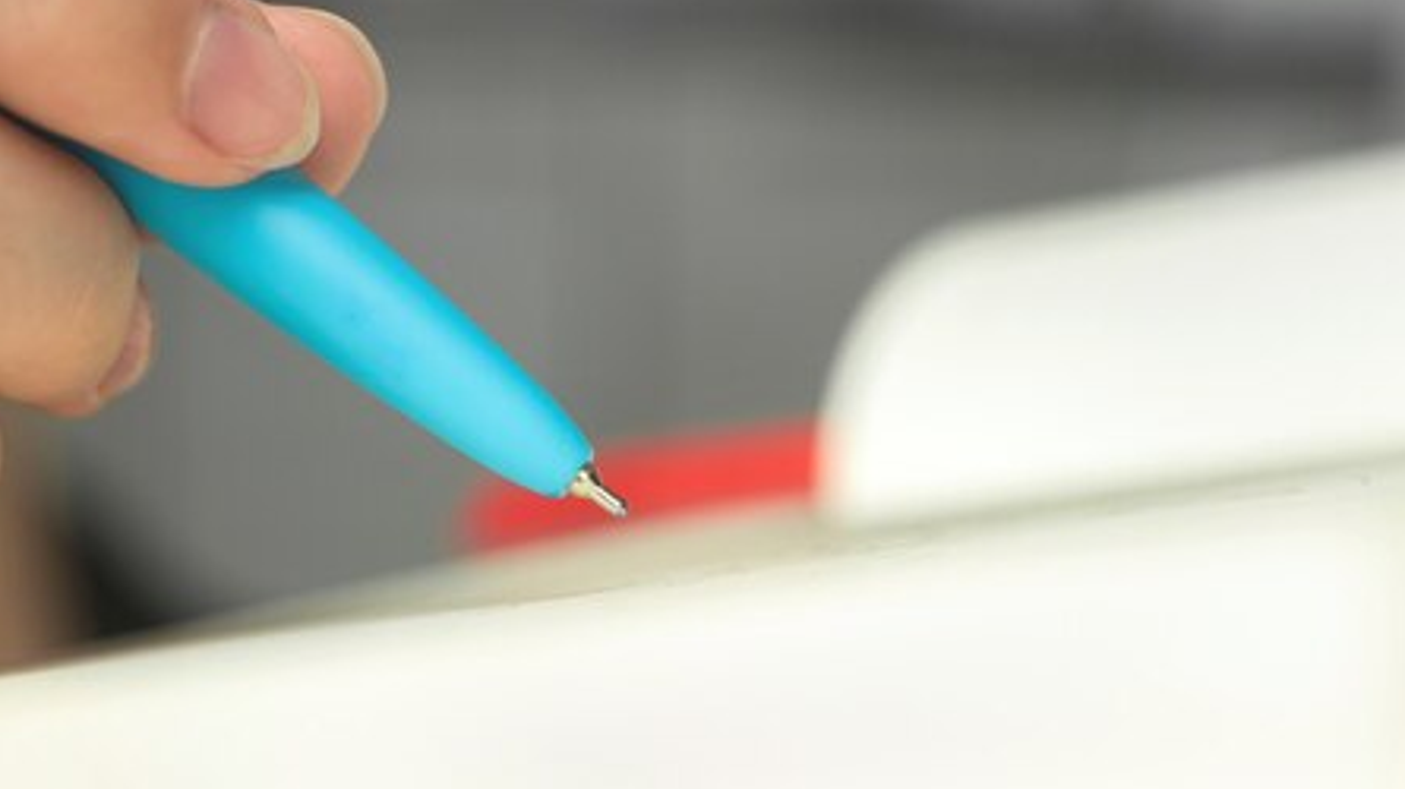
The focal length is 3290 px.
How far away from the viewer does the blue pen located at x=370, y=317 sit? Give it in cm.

25.0

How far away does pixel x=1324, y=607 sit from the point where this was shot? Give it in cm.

17.3

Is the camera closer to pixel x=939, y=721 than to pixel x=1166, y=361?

yes

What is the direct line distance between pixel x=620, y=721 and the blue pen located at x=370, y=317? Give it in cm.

7.0

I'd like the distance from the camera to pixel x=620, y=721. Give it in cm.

18.8

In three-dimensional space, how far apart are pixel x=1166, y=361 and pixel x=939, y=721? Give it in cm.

14.1

